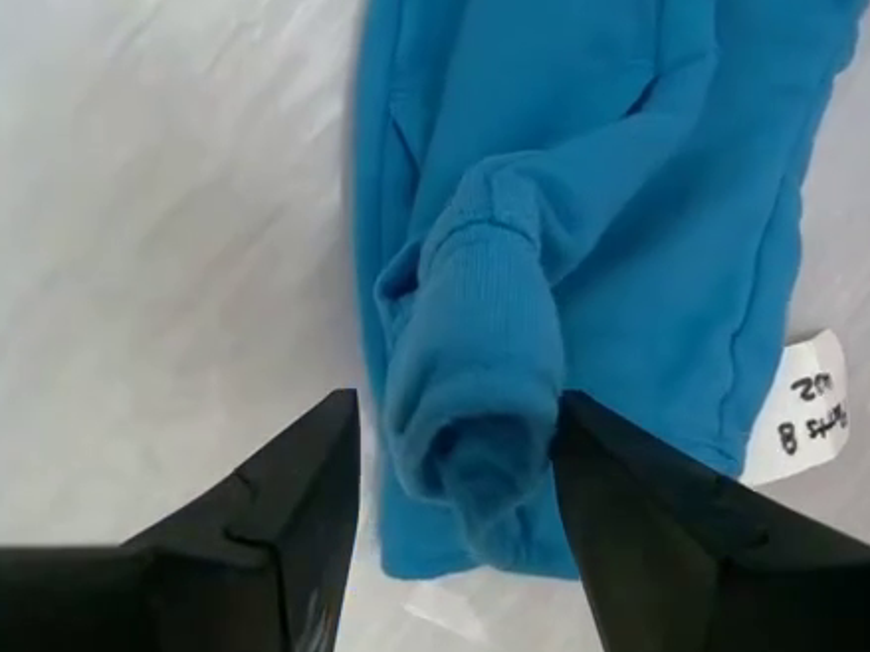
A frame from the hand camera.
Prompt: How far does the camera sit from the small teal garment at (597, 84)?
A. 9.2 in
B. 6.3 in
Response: B

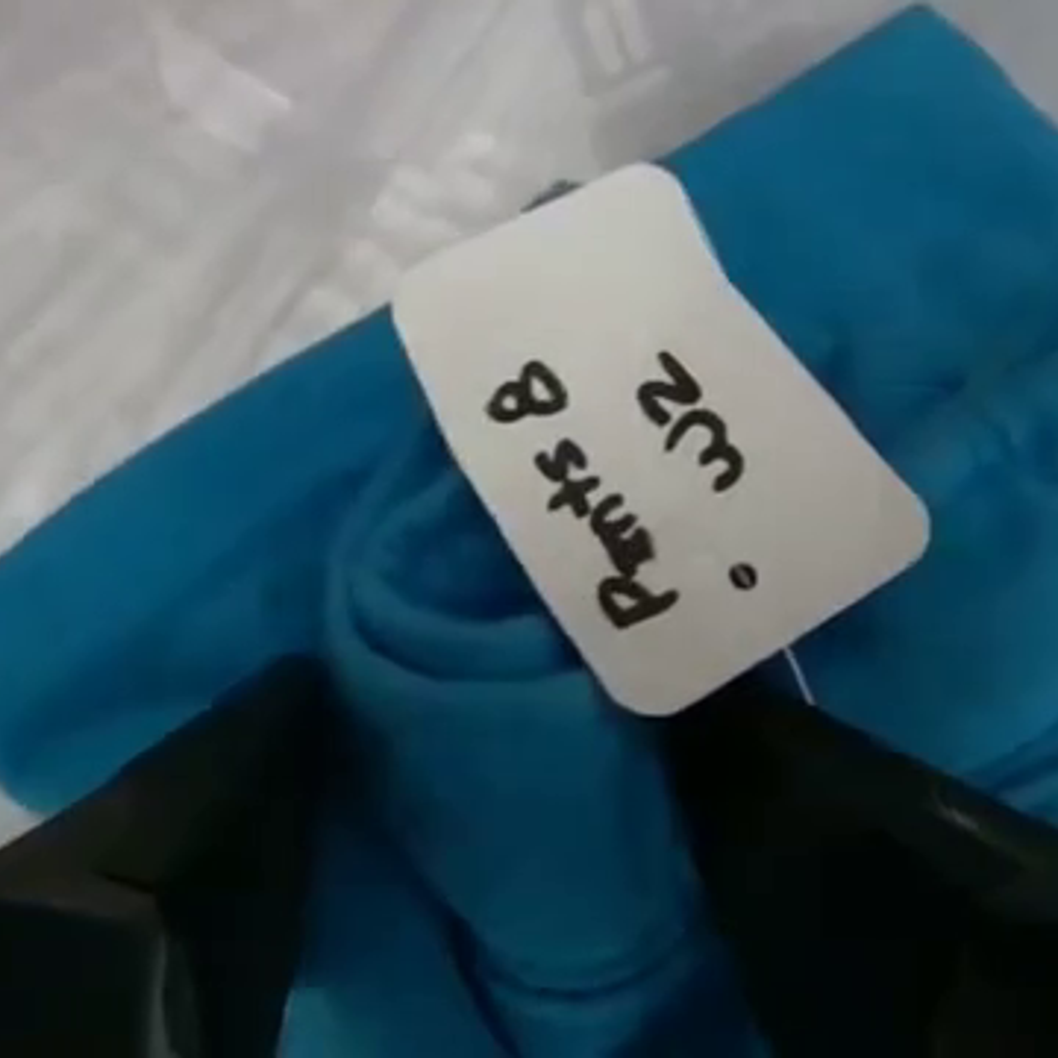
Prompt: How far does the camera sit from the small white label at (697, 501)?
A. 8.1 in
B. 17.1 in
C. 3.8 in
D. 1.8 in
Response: C

